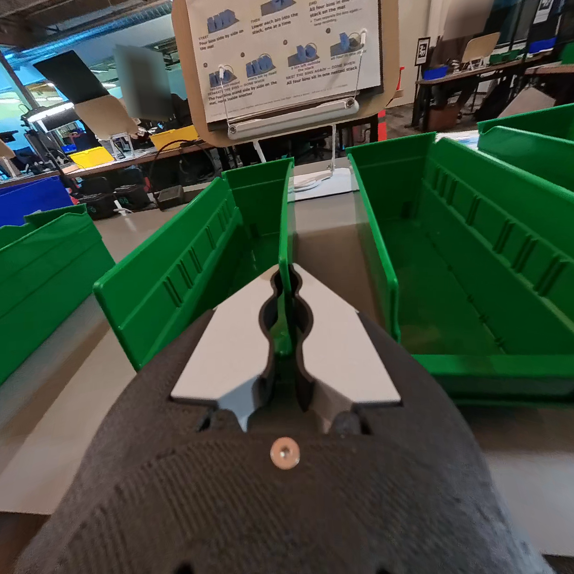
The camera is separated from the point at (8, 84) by 493.5 cm.
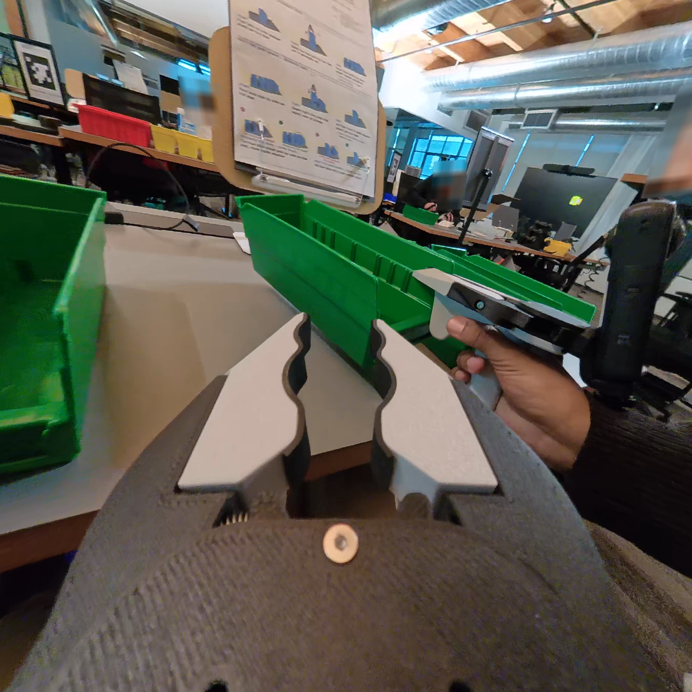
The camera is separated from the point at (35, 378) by 21.5 cm.
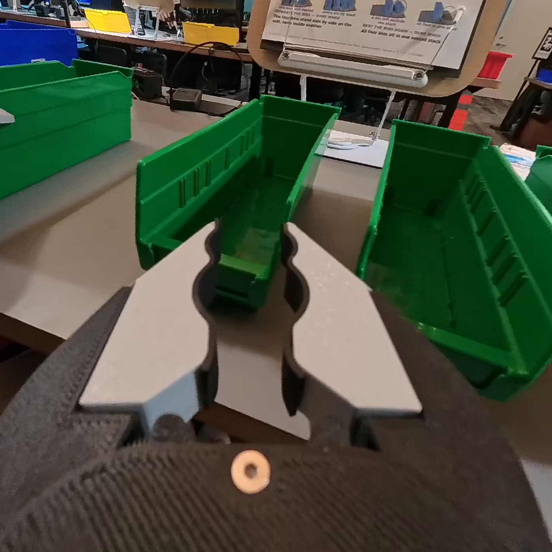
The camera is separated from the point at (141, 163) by 19.1 cm.
